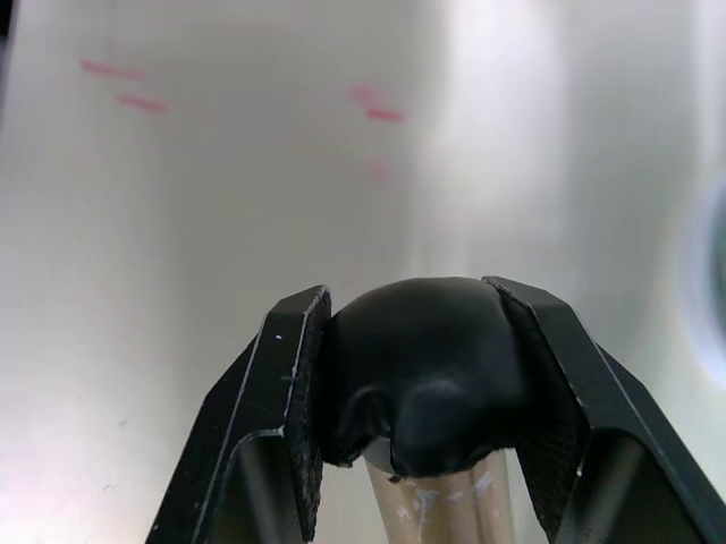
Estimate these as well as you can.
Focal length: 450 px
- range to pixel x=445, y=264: 16.7 cm
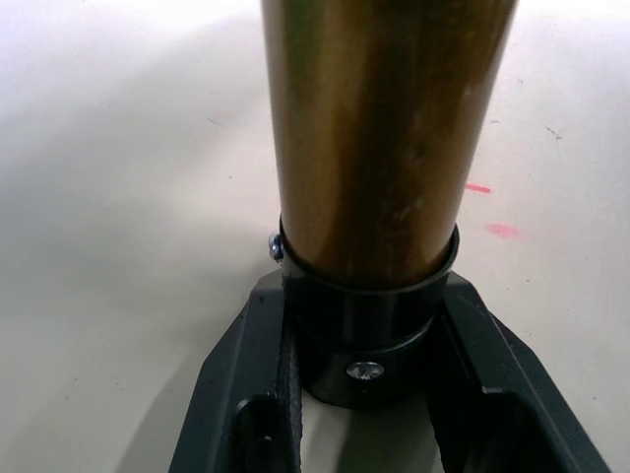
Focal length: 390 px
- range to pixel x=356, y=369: 7.0 cm
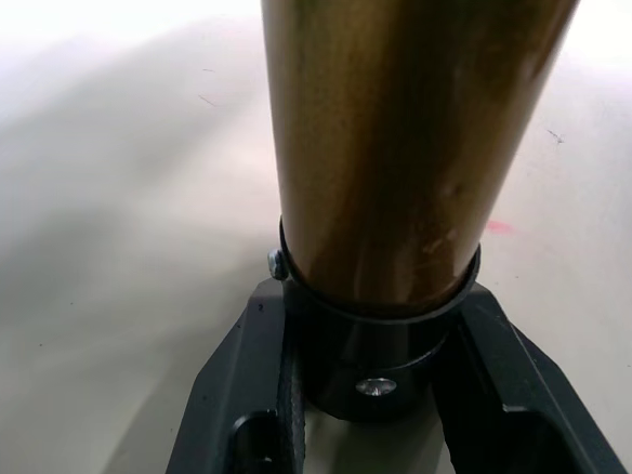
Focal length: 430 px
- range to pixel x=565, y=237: 12.0 cm
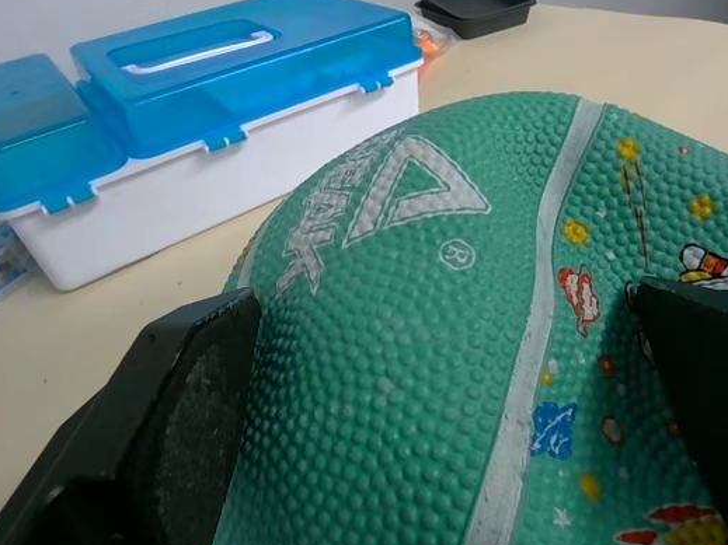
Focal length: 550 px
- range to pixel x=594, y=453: 8.1 cm
